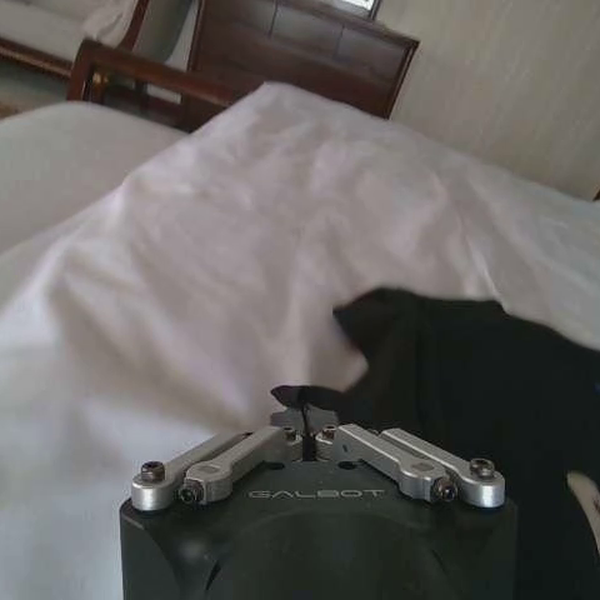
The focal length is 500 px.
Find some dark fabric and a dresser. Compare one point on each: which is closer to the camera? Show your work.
Dark fabric: at (481, 381), depth ≈ 34.0 cm
Dresser: at (306, 44), depth ≈ 260.4 cm
Depths: 34.0 < 260.4
Answer: dark fabric
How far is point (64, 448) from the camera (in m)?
0.203
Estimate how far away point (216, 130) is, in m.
0.838
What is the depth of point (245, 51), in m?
2.645
